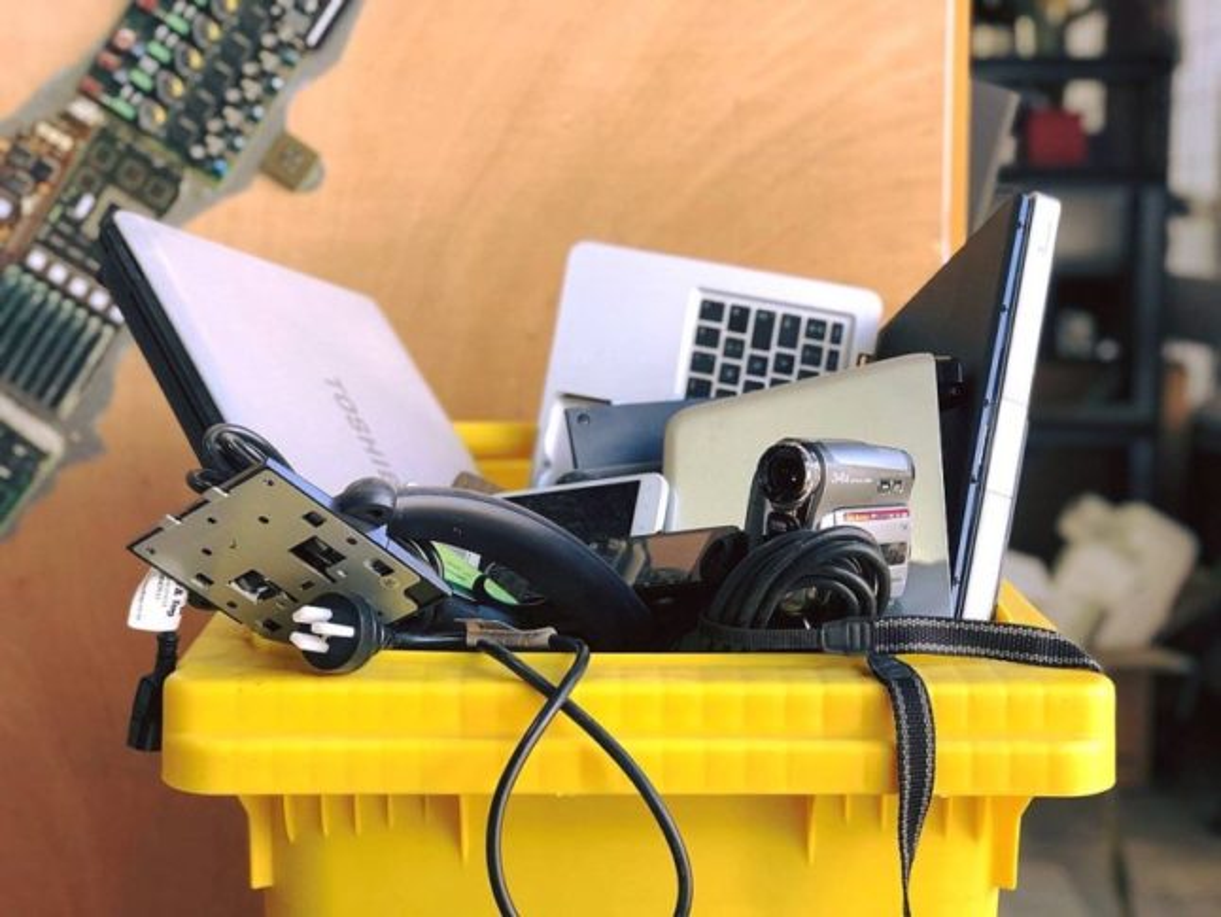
### Depth-wise, the silver laptop at pixel column 276, row 360 or the perforated metal plate at pixel column 280, row 554: which comes first?
perforated metal plate

### The perforated metal plate at pixel column 280, row 554 — how long is it? Report lengths in m. Roughly is fine. Leave out the unit.
0.15

### Quick one: depth of the silver laptop keyboard at pixel column 762, row 346? Report lengths in m. Roughly is fine. Leave out the unit.
1.54

### For this image, determine the depth of the cable bundle at pixel column 806, row 571. Report lengths in m. Roughly is fine. Leave out the unit.
1.07

